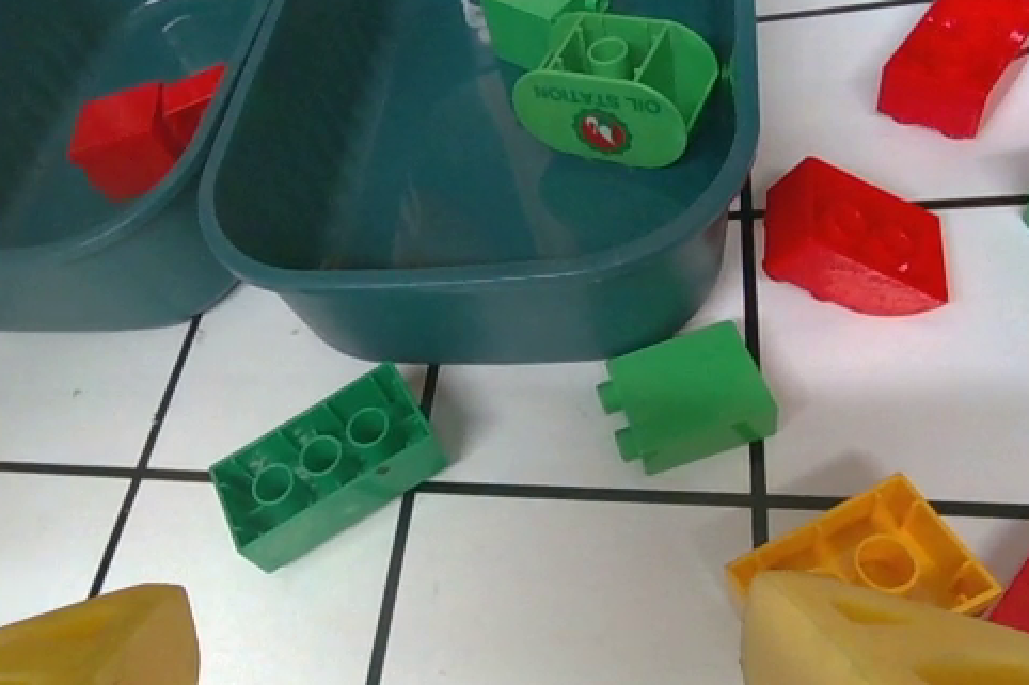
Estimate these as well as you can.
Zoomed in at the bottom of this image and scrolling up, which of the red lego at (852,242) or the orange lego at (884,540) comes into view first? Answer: the orange lego
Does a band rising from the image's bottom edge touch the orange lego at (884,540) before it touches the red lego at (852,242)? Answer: yes
